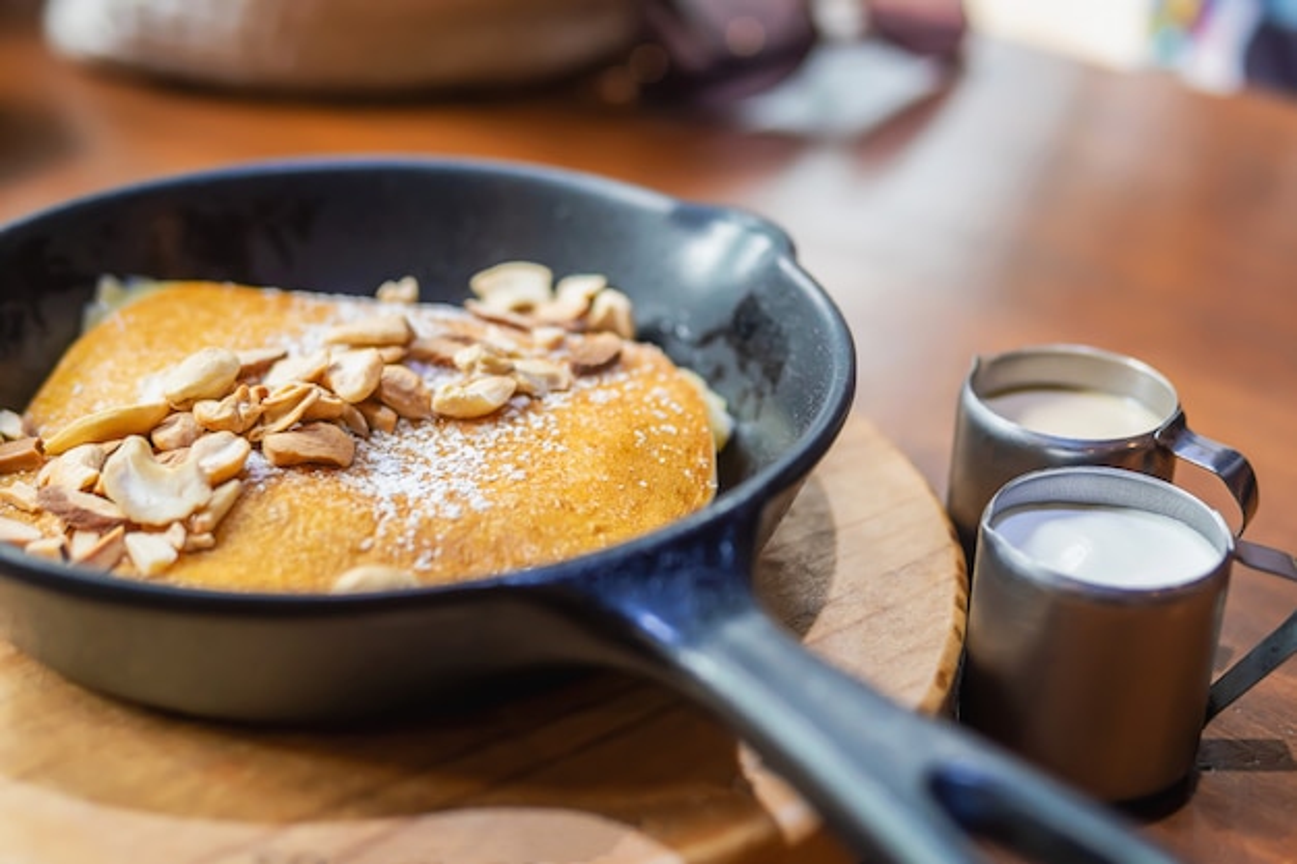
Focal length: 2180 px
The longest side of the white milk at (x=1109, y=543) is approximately 42 mm.
